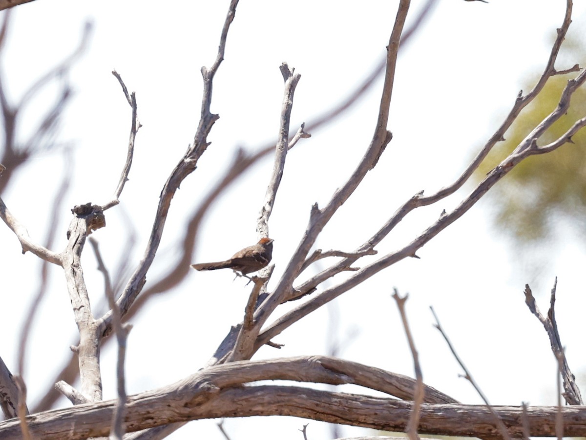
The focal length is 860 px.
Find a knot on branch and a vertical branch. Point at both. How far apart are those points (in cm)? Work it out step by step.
Knot on branch: at (90, 215), depth ≈ 201.8 cm
Vertical branch: at (82, 298), depth ≈ 190.7 cm
Gap across the image ≈ 18.6 cm
Depth gap = 201.8 - 190.7 = 11.1 cm
Distance = √(gap across the image² + depth gap²) = √(18.6² + 11.1²) = 21.7 cm
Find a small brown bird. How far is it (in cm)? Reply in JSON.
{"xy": [244, 258], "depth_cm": 176.0}
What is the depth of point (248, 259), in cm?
176.0
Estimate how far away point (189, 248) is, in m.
2.560
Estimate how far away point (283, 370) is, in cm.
148.8
